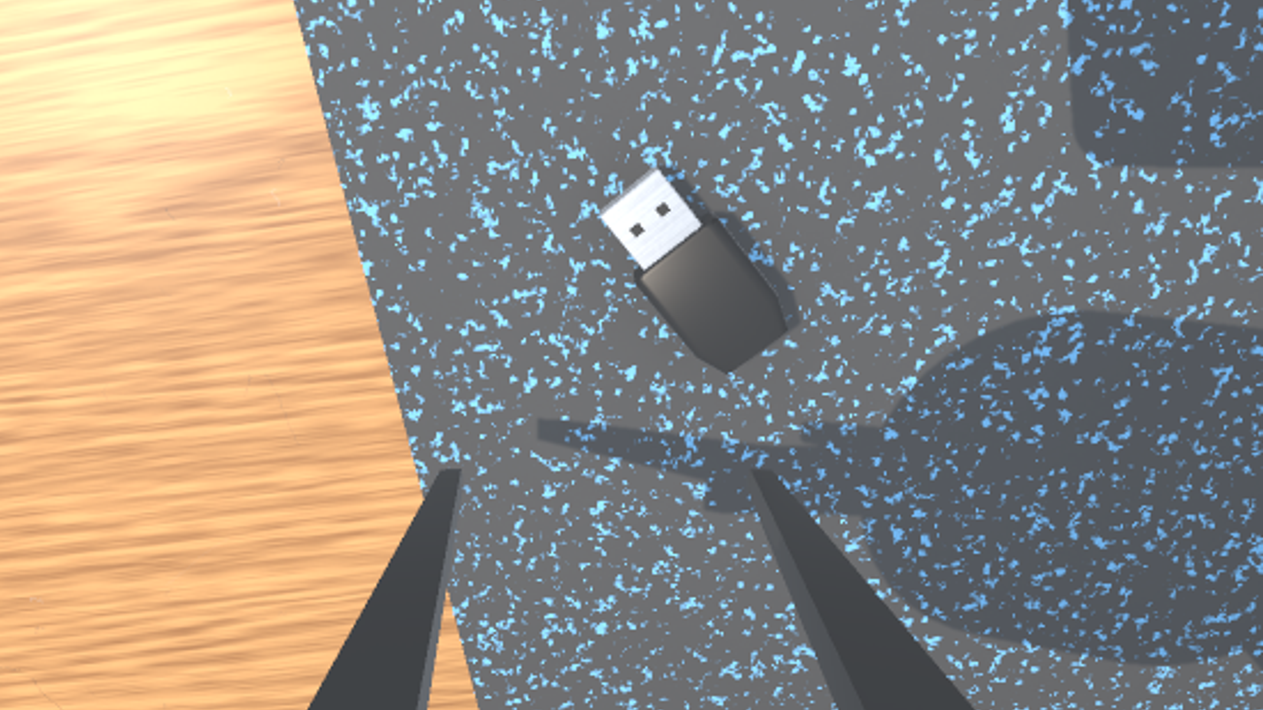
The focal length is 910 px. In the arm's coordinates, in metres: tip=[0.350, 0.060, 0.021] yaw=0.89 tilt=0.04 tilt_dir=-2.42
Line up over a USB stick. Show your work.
USB stick: pixel (694, 274)
Where the gripper would land: (601, 418)
Error right in the image ≈ 0.015 m
Error up in the image ≈ 0.030 m
Image right, in the arm's axes = (cos(yaw), sin(yaw)) = (cos(0.89), sin(0.89)) = (0.629, 0.777)
Image up, in the arm's axes = (-sin(yaw), cos(yaw)) = (-0.777, 0.629)
Move = error right * image right + error up * image up = 0.015 * (0.629, 0.777) + 0.030 * (-0.777, 0.629) = (-0.014, 0.031) m
Goal = tip + move = (0.350, 0.060) + (-0.014, 0.031) = (0.336, 0.091) m
Distance to move = sqrt((-0.014)^2 + 0.031^2) = 0.034 m
Lined up to begin with (within 0.02 m)? 0.034 >= 0.02, so no
